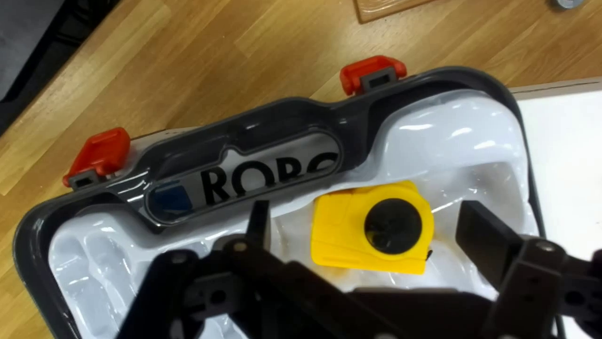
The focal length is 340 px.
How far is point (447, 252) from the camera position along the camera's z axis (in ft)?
0.643

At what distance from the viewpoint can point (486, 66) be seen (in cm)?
30.8

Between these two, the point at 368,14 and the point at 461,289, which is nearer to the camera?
the point at 461,289

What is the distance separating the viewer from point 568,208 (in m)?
0.224

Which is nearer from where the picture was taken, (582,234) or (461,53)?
(582,234)

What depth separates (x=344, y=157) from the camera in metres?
0.186

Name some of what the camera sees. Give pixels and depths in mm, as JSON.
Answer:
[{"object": "yellow tape measure", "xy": [338, 230], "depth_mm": 189}]

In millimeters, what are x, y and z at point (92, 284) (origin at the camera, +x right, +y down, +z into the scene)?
(-126, 68, 209)

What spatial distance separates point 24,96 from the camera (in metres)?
0.338

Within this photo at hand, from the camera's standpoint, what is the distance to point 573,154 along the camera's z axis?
21.6 cm

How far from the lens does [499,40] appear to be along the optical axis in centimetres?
30.3

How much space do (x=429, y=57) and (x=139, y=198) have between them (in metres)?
0.262

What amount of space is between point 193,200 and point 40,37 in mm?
228

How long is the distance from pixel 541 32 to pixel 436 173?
22.6 centimetres

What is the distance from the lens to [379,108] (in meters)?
0.174

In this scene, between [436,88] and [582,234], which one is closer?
[436,88]

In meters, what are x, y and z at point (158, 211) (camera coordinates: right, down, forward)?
(-0.082, 0.023, 0.199)

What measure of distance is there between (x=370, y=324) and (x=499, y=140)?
12.7 cm
